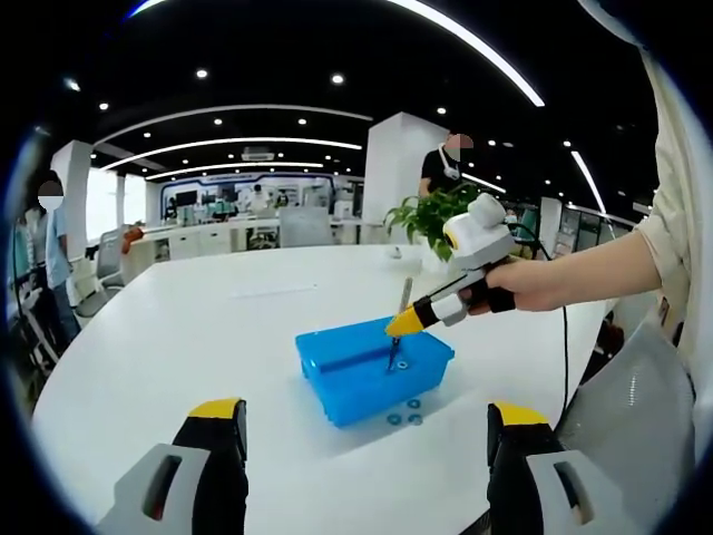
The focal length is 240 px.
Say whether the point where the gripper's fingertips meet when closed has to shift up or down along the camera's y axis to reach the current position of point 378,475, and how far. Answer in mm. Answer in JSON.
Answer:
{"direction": "down", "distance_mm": 109}

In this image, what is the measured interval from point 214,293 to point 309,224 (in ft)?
4.59

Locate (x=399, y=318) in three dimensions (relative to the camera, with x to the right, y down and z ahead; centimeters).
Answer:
(3.5, 3.3, 27.0)

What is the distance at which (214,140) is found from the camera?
3.19m

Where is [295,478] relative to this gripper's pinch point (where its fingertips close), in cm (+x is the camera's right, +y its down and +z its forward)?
(-6.9, 10.9, 3.6)

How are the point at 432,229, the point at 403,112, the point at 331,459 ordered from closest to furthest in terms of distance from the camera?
1. the point at 331,459
2. the point at 432,229
3. the point at 403,112

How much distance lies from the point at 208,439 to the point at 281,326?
0.37 meters

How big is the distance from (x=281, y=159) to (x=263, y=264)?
16.408 ft

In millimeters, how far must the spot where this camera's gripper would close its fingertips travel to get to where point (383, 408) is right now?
146

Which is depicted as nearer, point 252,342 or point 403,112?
point 252,342

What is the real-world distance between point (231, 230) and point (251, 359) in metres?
2.45

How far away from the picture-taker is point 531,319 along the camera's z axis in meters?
0.50

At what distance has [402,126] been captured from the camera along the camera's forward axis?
2584mm

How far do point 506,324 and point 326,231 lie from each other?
5.578 feet

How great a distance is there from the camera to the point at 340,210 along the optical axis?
334.9 centimetres

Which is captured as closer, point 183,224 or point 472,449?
point 472,449

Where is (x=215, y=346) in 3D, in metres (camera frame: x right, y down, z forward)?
(-0.252, 0.093, 0.319)

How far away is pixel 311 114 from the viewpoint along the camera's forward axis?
3.11 metres

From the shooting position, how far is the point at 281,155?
4.49 metres

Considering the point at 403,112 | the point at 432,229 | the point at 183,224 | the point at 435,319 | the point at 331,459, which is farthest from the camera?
the point at 183,224

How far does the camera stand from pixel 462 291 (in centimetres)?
23.8

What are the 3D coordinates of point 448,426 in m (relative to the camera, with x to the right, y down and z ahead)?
(0.089, 0.154, 0.222)

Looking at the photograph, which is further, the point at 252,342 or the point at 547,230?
the point at 547,230

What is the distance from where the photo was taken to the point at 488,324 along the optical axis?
18.32 inches

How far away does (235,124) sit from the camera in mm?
2961

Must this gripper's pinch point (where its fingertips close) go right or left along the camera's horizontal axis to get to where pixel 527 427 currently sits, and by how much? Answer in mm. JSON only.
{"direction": "right", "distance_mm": 60}

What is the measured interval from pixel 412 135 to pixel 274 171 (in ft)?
11.25
